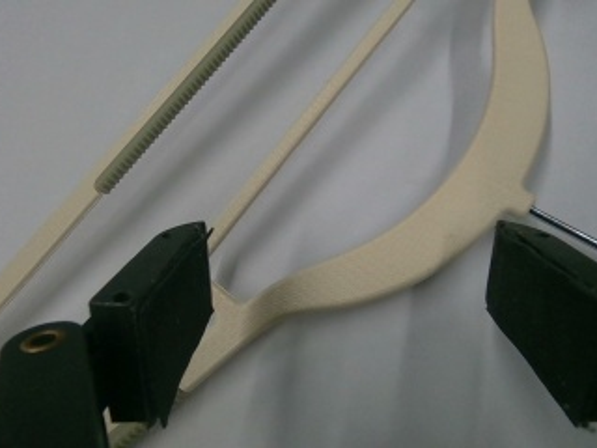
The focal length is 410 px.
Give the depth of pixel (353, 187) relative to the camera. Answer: 14.3 cm
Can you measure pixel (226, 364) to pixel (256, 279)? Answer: 2.9 cm
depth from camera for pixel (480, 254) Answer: 11.9 cm
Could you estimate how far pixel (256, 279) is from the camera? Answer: 13.7 cm
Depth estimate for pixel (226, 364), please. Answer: 12.6 cm
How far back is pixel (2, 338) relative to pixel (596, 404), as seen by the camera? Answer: 9.0 cm
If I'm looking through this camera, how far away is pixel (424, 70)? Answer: 15.7 cm
